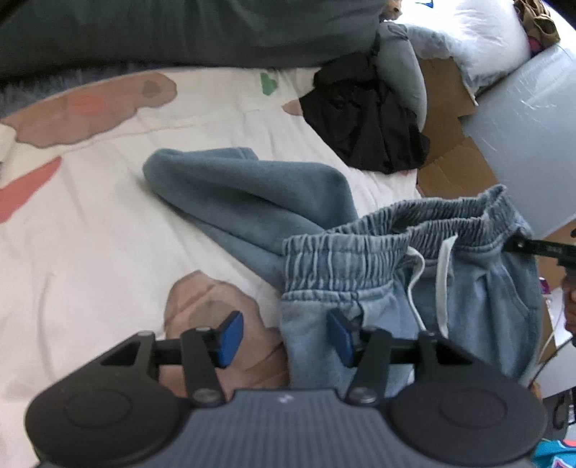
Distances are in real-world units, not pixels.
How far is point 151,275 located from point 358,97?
430 millimetres

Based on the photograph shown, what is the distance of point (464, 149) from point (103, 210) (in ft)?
2.602

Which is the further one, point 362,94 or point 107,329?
point 362,94

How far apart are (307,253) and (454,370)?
107 mm

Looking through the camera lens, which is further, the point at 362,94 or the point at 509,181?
the point at 509,181

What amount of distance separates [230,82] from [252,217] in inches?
9.55

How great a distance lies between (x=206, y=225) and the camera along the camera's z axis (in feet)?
0.655

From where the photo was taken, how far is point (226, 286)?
0.192 m

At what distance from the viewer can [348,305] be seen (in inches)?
5.97

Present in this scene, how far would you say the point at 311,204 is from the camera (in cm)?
21.5

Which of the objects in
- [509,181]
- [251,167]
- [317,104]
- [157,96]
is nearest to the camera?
[251,167]

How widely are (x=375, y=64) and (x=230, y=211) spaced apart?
461mm

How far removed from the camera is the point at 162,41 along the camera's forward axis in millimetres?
215

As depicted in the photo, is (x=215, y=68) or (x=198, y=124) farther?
(x=215, y=68)

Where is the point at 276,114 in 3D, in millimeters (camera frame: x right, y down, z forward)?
(-19, -194, 336)

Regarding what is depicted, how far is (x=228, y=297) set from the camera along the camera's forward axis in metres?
0.189

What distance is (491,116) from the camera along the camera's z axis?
0.508 meters

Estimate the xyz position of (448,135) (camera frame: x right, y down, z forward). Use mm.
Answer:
(441, -328, 594)

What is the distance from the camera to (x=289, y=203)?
0.208m

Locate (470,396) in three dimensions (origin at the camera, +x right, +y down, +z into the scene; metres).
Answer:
(0.048, 0.038, 0.051)

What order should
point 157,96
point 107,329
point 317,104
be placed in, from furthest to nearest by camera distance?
point 317,104
point 157,96
point 107,329

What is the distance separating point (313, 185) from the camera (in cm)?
21.3
